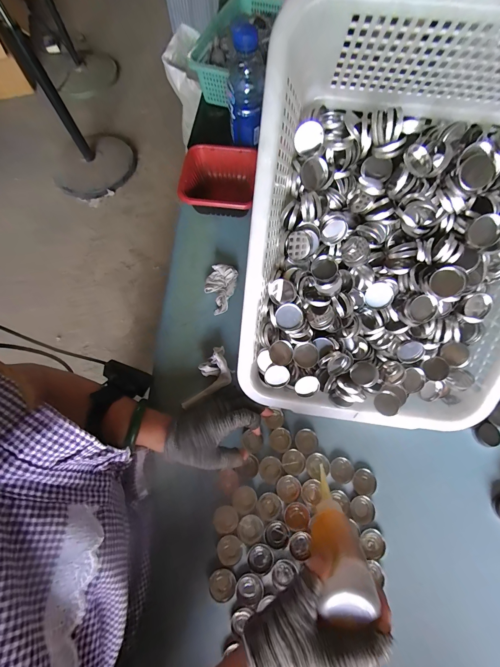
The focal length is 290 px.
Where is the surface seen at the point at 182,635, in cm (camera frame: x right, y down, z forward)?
(-8.0, 35.8, 34.3)

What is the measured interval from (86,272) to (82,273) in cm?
1.8

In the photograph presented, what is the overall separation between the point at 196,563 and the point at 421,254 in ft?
1.590

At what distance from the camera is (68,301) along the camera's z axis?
128.6 centimetres

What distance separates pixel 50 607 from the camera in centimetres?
20.3

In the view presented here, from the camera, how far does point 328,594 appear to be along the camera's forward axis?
9.91 inches

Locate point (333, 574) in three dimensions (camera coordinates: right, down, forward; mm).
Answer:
(76, 218, 261)

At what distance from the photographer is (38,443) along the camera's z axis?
8.11 inches

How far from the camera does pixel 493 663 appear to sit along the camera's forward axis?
1.166 ft

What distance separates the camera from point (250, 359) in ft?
1.273

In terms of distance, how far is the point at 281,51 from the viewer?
0.806 feet

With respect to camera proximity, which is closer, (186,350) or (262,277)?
(262,277)

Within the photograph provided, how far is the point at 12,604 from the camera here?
177 millimetres

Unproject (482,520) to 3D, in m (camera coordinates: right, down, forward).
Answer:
(0.328, 0.264, 0.408)

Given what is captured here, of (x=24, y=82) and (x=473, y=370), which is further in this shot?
(x=24, y=82)

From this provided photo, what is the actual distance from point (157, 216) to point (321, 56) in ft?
4.350

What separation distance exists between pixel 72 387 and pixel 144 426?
10.7 cm

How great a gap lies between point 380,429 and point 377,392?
0.272ft

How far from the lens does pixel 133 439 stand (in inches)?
15.37

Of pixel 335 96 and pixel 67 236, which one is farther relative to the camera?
pixel 67 236

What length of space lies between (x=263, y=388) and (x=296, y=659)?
25.5cm

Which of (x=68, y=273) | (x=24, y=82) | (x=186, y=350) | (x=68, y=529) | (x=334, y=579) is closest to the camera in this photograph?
(x=68, y=529)

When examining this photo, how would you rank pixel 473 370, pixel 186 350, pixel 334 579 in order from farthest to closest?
pixel 186 350, pixel 473 370, pixel 334 579
